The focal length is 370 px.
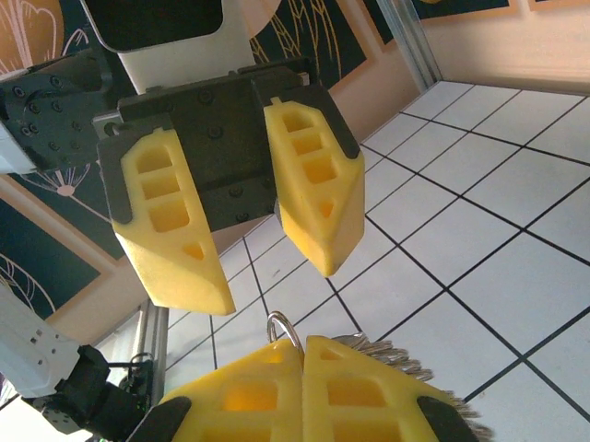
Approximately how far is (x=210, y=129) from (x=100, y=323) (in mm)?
805

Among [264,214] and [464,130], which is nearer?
[264,214]

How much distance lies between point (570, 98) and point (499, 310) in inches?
12.74

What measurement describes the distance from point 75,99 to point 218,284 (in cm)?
17.3

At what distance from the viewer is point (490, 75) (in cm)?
61.1

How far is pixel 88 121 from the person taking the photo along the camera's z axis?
0.212 m

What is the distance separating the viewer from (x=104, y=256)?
0.742 meters

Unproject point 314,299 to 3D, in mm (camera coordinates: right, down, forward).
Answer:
(27, 101, 489)

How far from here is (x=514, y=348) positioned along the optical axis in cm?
30.2

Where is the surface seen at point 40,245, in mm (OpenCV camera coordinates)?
(-495, 40, 701)

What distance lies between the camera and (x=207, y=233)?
10.5cm

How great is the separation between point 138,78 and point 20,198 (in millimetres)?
680

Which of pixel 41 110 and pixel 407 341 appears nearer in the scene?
pixel 41 110

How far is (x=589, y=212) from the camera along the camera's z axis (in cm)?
34.6

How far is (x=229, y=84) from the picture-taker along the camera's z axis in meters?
0.142

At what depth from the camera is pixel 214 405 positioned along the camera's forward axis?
2.47 inches

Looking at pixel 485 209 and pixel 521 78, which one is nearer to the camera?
pixel 485 209
